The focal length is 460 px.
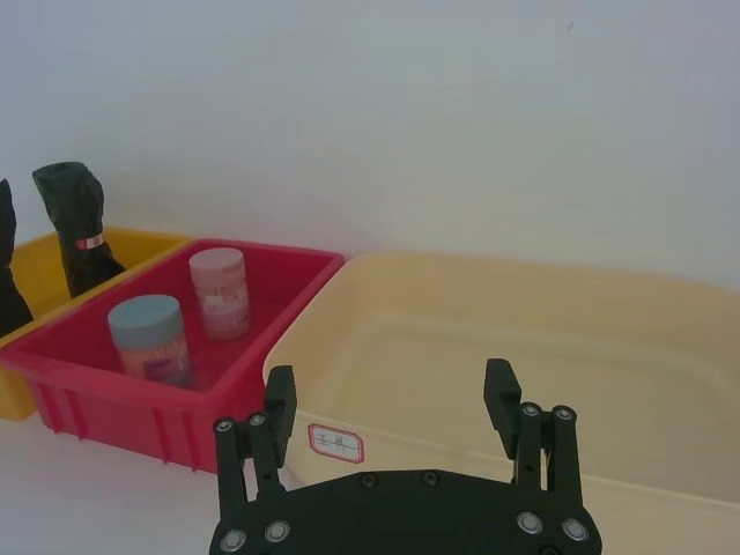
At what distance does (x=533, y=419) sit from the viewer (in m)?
0.145

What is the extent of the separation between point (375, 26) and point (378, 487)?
0.374 m

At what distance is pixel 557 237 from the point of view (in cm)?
40.9

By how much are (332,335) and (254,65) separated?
262mm

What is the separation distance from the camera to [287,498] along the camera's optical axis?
0.110 m

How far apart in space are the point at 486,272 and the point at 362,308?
12.5 cm

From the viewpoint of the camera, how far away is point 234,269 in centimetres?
41.6

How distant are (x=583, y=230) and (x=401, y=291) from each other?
6.99 inches

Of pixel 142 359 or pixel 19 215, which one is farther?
pixel 19 215

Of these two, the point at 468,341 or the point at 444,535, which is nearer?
the point at 444,535

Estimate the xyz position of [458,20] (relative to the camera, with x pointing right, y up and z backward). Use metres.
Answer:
(0.068, 0.204, -0.356)

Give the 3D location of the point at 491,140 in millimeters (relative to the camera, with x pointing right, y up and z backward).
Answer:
(103, 118, -391)

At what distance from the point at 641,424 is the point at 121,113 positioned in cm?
56.8

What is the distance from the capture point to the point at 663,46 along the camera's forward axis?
32.3 cm

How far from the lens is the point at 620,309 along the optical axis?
40.3 centimetres

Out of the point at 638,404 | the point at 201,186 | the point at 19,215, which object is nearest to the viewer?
the point at 638,404

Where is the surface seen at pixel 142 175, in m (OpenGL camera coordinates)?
(-0.256, 0.115, -0.505)

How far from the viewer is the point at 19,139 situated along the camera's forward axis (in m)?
0.530

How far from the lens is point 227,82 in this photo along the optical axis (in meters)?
0.437

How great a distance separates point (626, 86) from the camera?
341 mm

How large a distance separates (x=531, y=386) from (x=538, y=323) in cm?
7.4

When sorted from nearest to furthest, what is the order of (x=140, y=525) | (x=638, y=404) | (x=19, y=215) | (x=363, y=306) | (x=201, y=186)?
(x=140, y=525) → (x=638, y=404) → (x=363, y=306) → (x=201, y=186) → (x=19, y=215)

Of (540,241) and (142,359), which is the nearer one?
(142,359)
